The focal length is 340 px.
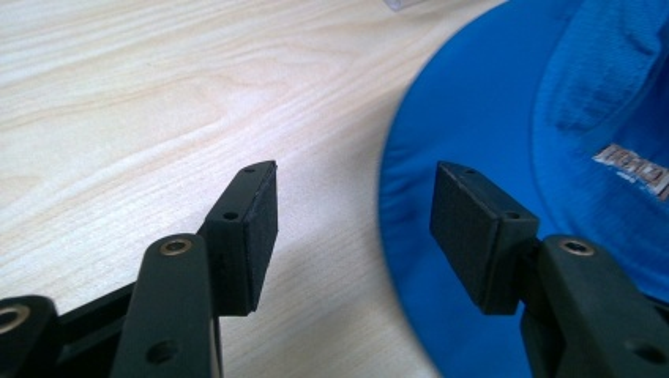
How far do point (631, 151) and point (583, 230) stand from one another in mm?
45

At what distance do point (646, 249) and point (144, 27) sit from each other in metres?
0.228

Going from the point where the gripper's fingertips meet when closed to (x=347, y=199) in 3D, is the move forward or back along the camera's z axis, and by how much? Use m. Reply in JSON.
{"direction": "forward", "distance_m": 0.026}

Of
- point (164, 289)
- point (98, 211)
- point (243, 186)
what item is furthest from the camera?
point (98, 211)

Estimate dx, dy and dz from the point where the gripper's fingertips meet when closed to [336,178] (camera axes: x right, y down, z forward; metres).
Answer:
(-0.004, 0.000, 0.029)

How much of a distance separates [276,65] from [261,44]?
0.62 inches

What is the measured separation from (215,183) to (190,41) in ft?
0.261

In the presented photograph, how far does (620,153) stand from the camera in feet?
0.443

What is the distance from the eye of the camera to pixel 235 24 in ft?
0.562

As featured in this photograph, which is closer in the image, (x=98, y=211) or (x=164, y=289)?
(x=164, y=289)

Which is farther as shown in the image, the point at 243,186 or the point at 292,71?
the point at 292,71

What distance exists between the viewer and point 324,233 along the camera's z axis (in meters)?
0.127

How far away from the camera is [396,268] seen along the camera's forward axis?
11.8cm

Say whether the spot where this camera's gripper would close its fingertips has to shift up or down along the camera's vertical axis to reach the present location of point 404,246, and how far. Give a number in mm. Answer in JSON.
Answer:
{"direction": "down", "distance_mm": 24}

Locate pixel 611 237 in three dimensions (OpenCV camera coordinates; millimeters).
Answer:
(96, 17, 118)

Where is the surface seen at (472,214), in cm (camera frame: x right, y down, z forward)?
(3.2, 0.6, 8.0)

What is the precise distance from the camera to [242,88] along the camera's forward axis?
0.154 metres

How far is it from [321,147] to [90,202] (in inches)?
3.53

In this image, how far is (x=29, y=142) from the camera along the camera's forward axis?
13.6 cm

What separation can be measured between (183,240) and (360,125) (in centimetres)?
9.5

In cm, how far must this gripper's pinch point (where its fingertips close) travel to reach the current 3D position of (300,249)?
3.5

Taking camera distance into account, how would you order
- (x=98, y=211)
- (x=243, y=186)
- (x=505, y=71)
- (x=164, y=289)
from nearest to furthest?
(x=164, y=289) < (x=243, y=186) < (x=98, y=211) < (x=505, y=71)

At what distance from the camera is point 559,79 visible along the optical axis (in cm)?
14.7

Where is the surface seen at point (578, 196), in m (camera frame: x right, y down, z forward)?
(0.091, 0.002, 0.126)

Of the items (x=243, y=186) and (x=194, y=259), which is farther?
(x=243, y=186)

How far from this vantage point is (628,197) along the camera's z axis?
12.4 centimetres

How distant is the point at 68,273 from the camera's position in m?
0.116
